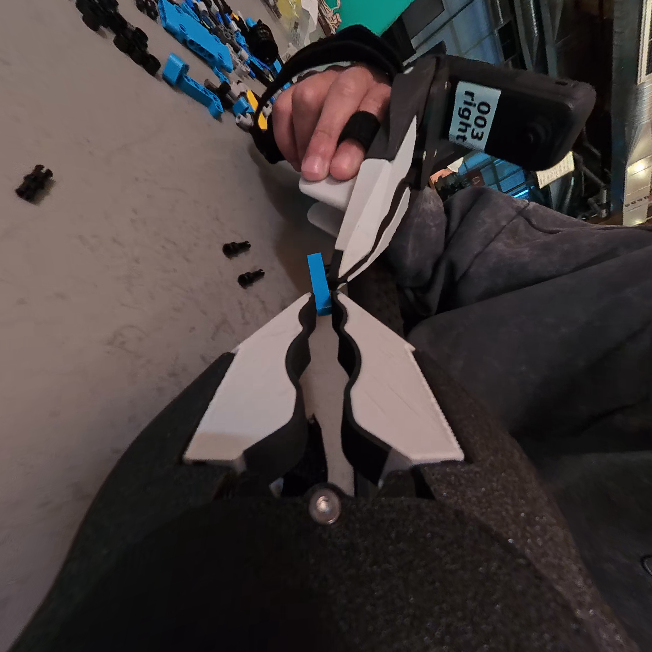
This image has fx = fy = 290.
[request] Give me the depth of the small blue brick at (319, 283).
A) 7.5 centimeters
B) 3.9 centimeters
C) 28.7 centimeters
D) 14.7 centimeters
[reply] D) 14.7 centimeters
[request] Distance, the grey desk at (109, 246) to pixel (371, 28)?
A) 136.7 centimeters
B) 199.8 centimeters
[reply] A) 136.7 centimeters
[request] what is distance of the grey desk at (109, 246) to the camera
A) 12.7 centimeters
B) 6.4 centimeters
C) 1.7 centimeters
D) 3.3 centimeters
[reply] A) 12.7 centimeters
